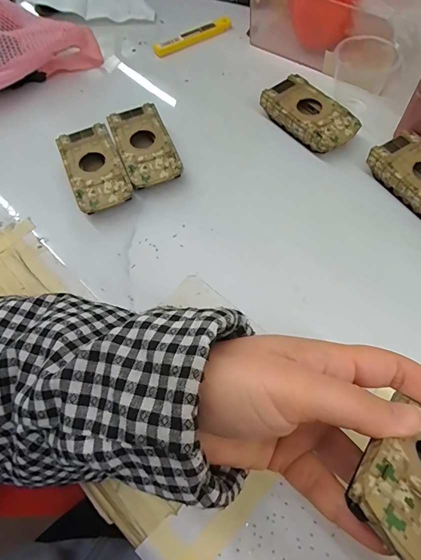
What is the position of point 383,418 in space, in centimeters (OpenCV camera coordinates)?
(7.1, 5.7, 14.8)

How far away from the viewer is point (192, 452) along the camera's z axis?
142 millimetres

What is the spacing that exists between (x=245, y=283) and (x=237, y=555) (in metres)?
0.181

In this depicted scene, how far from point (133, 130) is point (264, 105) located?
0.439 ft

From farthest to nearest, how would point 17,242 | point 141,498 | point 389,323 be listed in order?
1. point 17,242
2. point 389,323
3. point 141,498

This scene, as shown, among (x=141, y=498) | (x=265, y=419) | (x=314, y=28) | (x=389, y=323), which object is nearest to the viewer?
(x=265, y=419)

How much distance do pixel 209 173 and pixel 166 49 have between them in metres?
0.205

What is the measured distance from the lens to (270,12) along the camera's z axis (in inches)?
18.03

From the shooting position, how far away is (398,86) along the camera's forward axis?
14.82 inches

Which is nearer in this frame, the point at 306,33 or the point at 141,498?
the point at 141,498

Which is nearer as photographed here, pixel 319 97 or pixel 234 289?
pixel 234 289

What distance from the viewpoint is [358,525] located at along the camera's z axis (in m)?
0.143

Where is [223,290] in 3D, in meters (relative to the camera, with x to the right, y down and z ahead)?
(0.010, 0.009, 0.295)

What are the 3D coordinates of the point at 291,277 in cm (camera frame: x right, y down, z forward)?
(6.7, -0.2, 30.0)

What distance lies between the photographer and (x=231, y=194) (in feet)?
1.097

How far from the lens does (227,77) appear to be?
41.6 cm

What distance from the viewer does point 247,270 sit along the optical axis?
304 millimetres

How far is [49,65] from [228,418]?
44.6 centimetres

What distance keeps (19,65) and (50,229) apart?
25.2 centimetres

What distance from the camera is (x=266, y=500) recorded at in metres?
0.228

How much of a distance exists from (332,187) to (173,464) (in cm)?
28.4

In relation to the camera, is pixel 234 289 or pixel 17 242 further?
pixel 17 242

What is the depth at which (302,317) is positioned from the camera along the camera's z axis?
286mm
